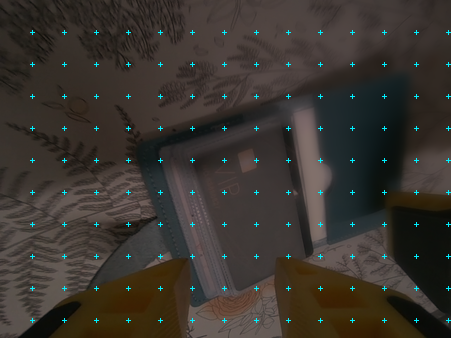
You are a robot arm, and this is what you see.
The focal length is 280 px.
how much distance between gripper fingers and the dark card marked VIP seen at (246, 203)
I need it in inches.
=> 2.4
